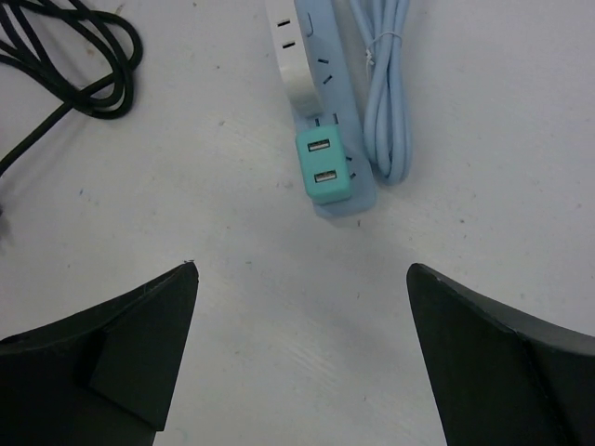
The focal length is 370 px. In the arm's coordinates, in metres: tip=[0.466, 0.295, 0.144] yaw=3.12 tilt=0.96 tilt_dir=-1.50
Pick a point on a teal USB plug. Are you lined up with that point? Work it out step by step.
Teal USB plug: pixel (325, 171)
Going straight down, the gripper lands at: (327, 266)
Error right in the image: about 0.006 m
Error up in the image: about 0.055 m
Image right, in the arm's axes = (cos(yaw), sin(yaw)) = (cos(3.12), sin(3.12)) = (-1.000, 0.022)
Image up, in the arm's axes = (-sin(yaw), cos(yaw)) = (-0.022, -1.000)
Move = error right * image right + error up * image up = 0.006 * (-1.000, 0.022) + 0.055 * (-0.022, -1.000) = (-0.007, -0.055) m
Goal = tip + move = (0.466, 0.295) + (-0.007, -0.055) = (0.459, 0.240) m
Length of the move = sqrt((-0.007)^2 + (-0.055)^2) = 0.055 m
Lined up (within 0.02 m)? 0.055 >= 0.02, so no
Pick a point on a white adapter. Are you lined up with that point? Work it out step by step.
White adapter: pixel (292, 55)
Going straight down, the gripper lands at: (327, 266)
Error right in the image: about -0.012 m
Error up in the image: about 0.119 m
Image right, in the arm's axes = (cos(yaw), sin(yaw)) = (cos(3.12), sin(3.12)) = (-1.000, 0.022)
Image up, in the arm's axes = (-sin(yaw), cos(yaw)) = (-0.022, -1.000)
Move = error right * image right + error up * image up = -0.012 * (-1.000, 0.022) + 0.119 * (-0.022, -1.000) = (0.009, -0.119) m
Goal = tip + move = (0.466, 0.295) + (0.009, -0.119) = (0.475, 0.176) m
Length of the move = sqrt(0.009^2 + (-0.119)^2) = 0.119 m
Lined up (within 0.02 m)? 0.119 >= 0.02, so no
